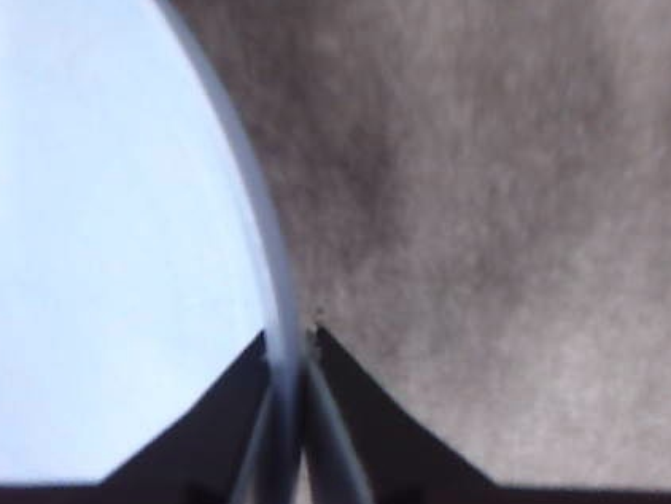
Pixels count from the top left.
Prompt: Work out which of point x=312, y=67 and point x=598, y=318 is closer to the camera. Use a full sentence.
Response: Between point x=312, y=67 and point x=598, y=318, the one closer to the camera is point x=598, y=318.

Prompt: Tell me if point x=237, y=436 is nearer to the camera than 4 centimeters.
Response: No

Prompt: How far back from the lens is point x=37, y=231? Use a full sentence.
Response: Point x=37, y=231 lies at roughly 17.5 centimeters from the camera.

Prompt: Depth reading at point x=26, y=337? Use a full sentence.
Response: The distance between the camera and point x=26, y=337 comes out to 18.8 centimeters.

